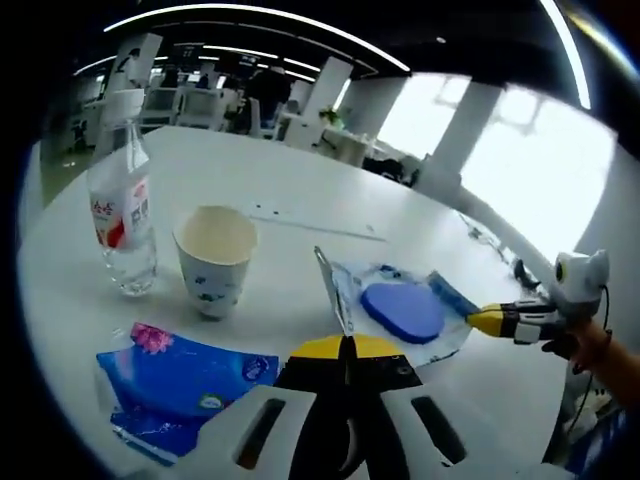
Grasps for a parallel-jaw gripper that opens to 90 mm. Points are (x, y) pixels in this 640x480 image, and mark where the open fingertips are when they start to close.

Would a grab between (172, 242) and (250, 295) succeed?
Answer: Yes

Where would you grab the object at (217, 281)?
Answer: [[164, 256], [264, 259]]

